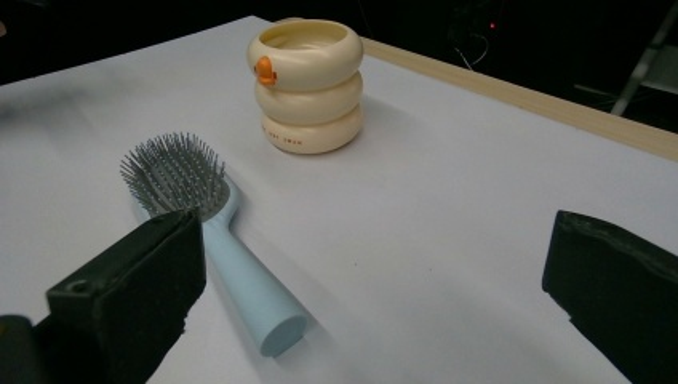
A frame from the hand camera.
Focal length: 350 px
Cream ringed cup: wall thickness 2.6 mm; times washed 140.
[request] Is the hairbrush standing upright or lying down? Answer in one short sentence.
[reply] The hairbrush is lying down.
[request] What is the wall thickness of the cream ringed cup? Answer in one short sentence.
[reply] The cup's wall is 2.6 mm thick.
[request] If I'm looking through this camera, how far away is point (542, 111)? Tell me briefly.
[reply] About 413 mm.
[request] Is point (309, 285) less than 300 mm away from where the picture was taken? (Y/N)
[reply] Y
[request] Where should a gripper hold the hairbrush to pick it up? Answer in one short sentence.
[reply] Grip it around the middle of its handle.
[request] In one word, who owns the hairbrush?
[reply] Unknown
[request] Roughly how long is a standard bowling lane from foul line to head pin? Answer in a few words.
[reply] About 18 metres (60 feet)
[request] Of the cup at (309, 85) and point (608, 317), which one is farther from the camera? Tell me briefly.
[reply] I think the cup at (309, 85).
